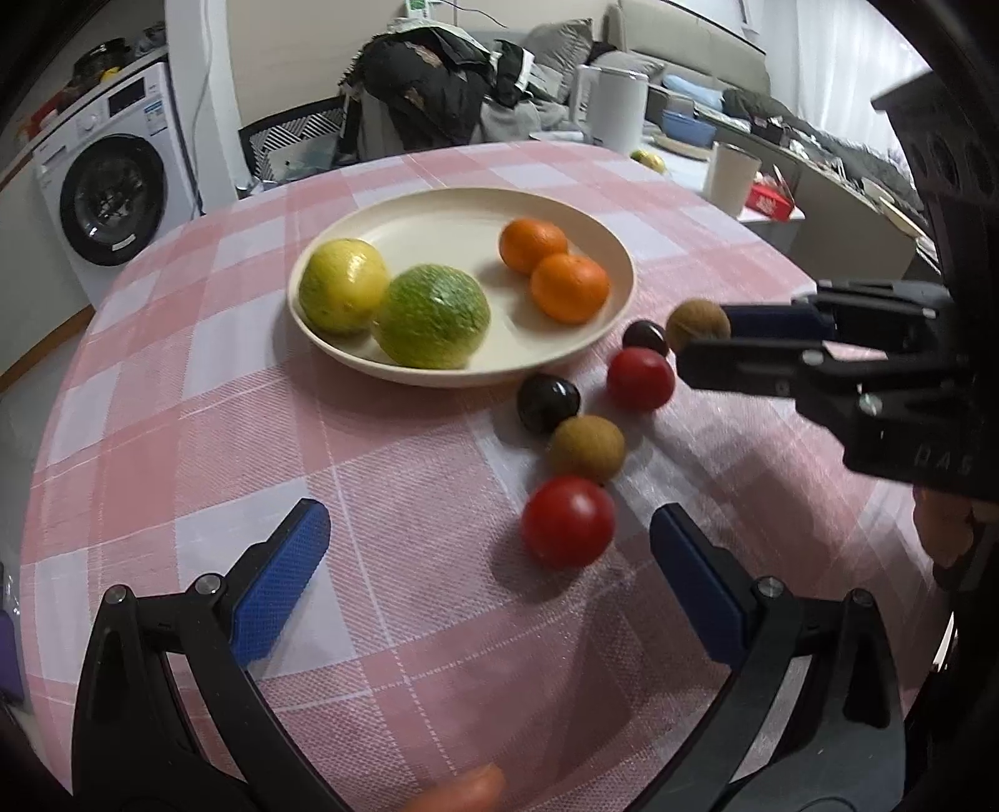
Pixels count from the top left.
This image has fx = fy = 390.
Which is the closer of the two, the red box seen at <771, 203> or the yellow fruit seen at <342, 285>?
The yellow fruit, by the look of it.

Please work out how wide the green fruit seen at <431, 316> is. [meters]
roughly 0.054 m

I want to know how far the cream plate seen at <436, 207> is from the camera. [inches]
The depth is 12.1 in.

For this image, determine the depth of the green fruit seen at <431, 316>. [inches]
Looks like 6.4 in.

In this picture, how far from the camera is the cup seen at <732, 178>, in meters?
0.573 m or so.

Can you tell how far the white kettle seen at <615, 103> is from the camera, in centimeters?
Its depth is about 73.7 cm.

